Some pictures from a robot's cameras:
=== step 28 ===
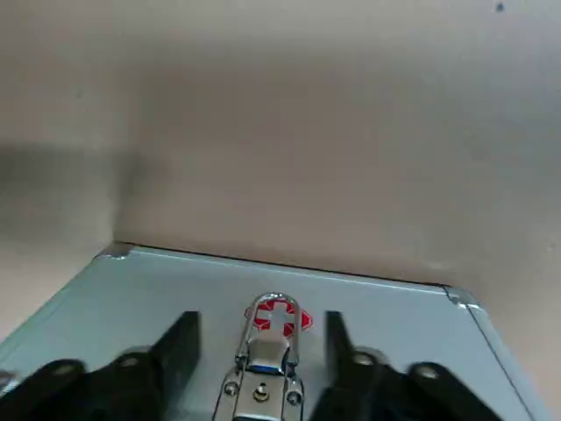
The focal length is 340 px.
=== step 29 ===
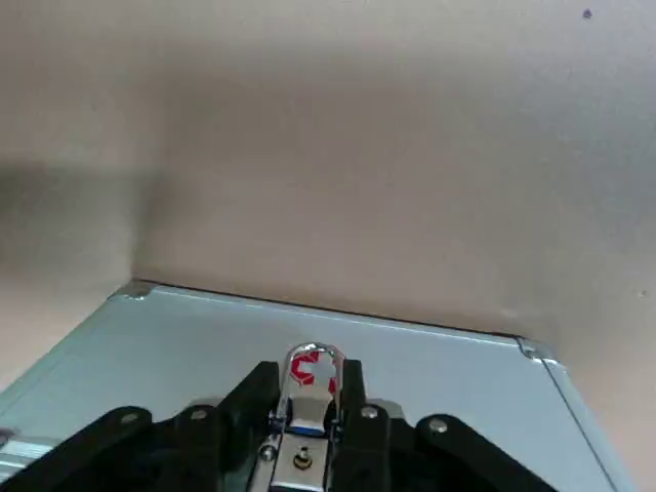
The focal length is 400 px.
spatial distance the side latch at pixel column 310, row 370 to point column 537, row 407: 0.10 metres
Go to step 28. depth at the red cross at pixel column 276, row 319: 0.17 metres
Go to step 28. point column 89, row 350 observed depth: 0.15 metres
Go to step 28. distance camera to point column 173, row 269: 0.21 metres
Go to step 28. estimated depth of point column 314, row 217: 0.21 metres
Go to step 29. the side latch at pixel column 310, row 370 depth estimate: 0.17 metres
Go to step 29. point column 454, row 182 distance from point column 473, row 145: 0.02 metres
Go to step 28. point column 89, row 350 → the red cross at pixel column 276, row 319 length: 0.08 metres
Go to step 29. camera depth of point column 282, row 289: 0.23 metres
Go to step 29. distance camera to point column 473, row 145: 0.18 metres
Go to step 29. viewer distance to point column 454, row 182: 0.19 metres
